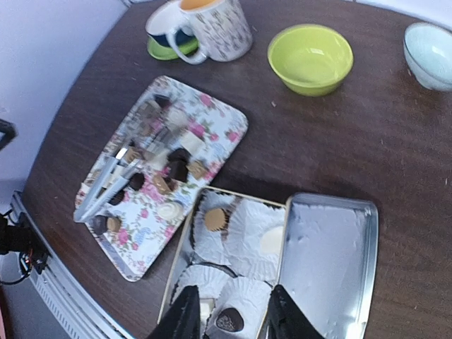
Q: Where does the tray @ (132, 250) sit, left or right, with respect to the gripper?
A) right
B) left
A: B
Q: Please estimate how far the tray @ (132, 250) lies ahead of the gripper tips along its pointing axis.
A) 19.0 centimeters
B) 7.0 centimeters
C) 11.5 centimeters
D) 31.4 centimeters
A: A
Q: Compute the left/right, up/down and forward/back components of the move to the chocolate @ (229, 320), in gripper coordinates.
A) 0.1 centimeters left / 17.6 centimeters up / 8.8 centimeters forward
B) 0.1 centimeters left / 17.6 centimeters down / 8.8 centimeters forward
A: B
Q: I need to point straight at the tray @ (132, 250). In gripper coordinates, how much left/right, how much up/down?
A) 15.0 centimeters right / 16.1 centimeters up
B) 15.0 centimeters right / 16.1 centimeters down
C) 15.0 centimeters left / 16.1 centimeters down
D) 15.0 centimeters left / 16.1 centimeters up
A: C
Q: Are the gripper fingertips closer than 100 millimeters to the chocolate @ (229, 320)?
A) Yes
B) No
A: B
